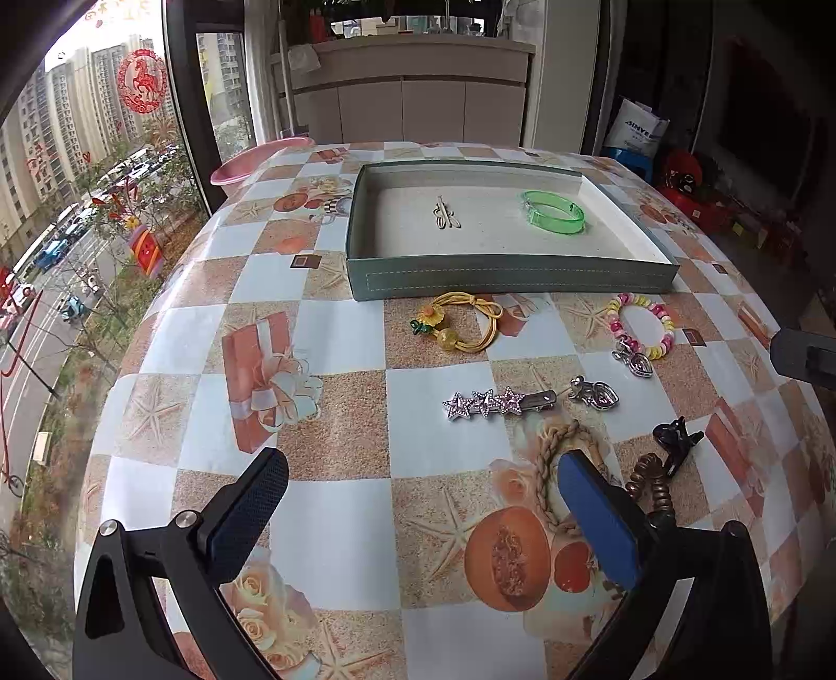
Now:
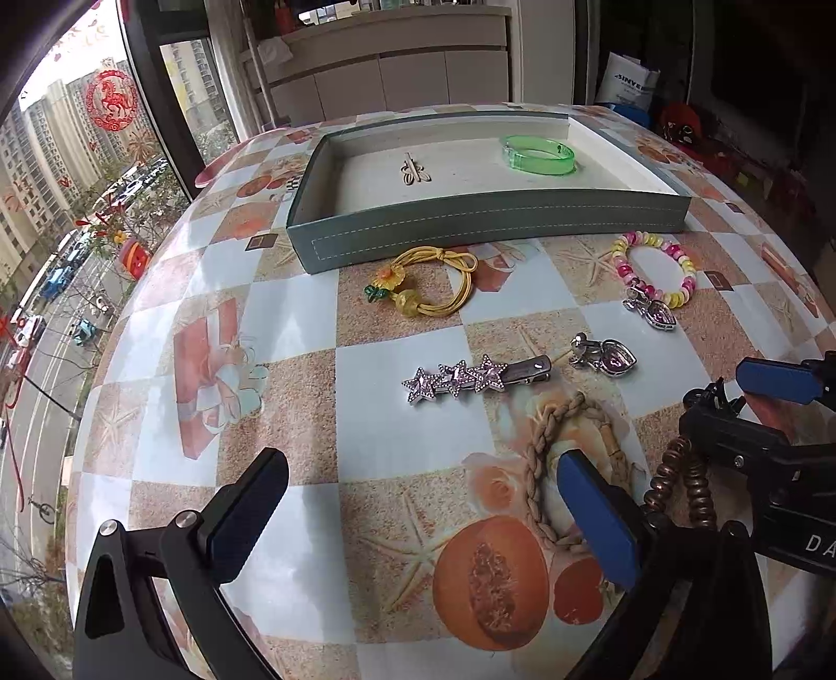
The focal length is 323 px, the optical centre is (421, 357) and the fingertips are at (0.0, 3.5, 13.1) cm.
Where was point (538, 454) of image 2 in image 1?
[545, 462]
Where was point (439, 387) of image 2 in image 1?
[472, 408]
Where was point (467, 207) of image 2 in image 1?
[495, 264]
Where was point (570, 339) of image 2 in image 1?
[570, 379]
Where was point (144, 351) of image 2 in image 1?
[187, 348]
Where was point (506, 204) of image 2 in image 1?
[525, 264]
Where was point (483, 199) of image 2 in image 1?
[508, 258]
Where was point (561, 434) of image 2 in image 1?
[560, 449]
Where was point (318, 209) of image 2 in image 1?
[362, 241]
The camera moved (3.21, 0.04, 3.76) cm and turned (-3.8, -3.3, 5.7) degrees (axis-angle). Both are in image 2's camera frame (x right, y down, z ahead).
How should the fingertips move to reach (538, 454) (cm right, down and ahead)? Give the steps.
In image 1: (545, 462)
Lens distortion: too large to triangulate
Depth by eye: about 11.3 cm
Right of the camera: about 4.4 cm
Down from the camera: about 3.7 cm
From the fingertips = (right, down, depth) - fingertips = (4.4, 3.7, 11.3) - (0.0, 3.5, 13.1) = (4.4, 0.2, -1.8) cm
Between the fingers? maybe
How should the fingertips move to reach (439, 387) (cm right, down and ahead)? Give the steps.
In image 1: (472, 408)
Lens distortion: small
Without the rotation = (472, 408) rotated by (3.8, 3.3, -5.7) degrees = (495, 380)
Disparity in x = 495 - 439 = 56 px
Pixels from centre = 495 - 421 = 74 px
Depth = (focal length * move right - pixels from centre * move ahead) / disparity = (323 * 3.21 - 74 * 3.76) / 56 = (1036.83 - 278.24) / 56 = 758.59 / 56 = 13.5 cm
Right of the camera = (x - centre x) * depth / focal length = (439 - 421) * 13.5 / 323 = 0.8 cm
Down from the camera = (y - centre y) * depth / focal length = (387 - 357) * 13.5 / 323 = 1.3 cm
From the fingertips = (right, down, depth) - fingertips = (0.8, 1.3, 13.5) - (0.0, 3.5, 13.1) = (0.8, -2.2, 0.4) cm
Between the fingers? no
